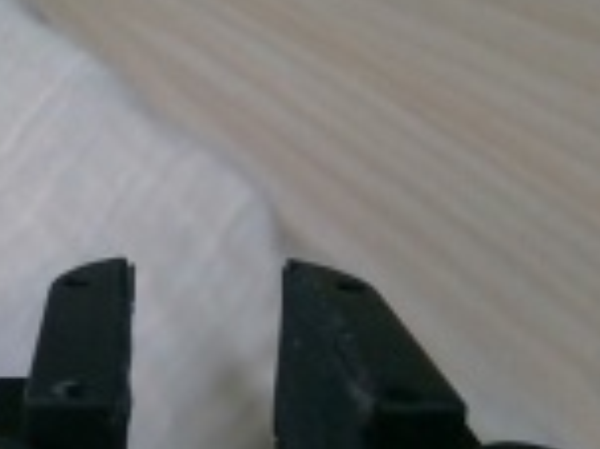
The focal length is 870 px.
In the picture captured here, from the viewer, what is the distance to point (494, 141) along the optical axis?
19.6cm

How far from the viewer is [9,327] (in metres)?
0.162

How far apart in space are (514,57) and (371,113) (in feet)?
0.120

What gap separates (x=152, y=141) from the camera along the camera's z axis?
18.9 cm

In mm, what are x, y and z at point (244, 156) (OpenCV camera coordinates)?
(-13, -15, 190)

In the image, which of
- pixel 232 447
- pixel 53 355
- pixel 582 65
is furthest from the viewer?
pixel 582 65

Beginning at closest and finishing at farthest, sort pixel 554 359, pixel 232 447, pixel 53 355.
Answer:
pixel 53 355
pixel 232 447
pixel 554 359

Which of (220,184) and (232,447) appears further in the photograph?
(220,184)

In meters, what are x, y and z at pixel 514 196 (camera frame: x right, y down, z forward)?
(0.042, -0.005, 0.188)

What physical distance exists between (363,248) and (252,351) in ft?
0.110

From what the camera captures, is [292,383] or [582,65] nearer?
[292,383]

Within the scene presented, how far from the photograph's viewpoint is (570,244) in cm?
18.2

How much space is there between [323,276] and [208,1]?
139 mm

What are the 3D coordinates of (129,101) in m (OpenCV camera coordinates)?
(-0.039, -0.028, 0.197)

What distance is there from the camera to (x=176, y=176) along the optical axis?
7.18 inches

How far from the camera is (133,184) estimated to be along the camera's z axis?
0.597 feet

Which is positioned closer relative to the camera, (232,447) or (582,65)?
(232,447)

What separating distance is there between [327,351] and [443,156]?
0.115 m

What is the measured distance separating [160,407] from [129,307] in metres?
0.064

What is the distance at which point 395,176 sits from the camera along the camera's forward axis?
0.189m

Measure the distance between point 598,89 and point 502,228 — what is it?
0.045 meters

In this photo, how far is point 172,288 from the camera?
0.548ft

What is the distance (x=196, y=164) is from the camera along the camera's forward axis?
184mm
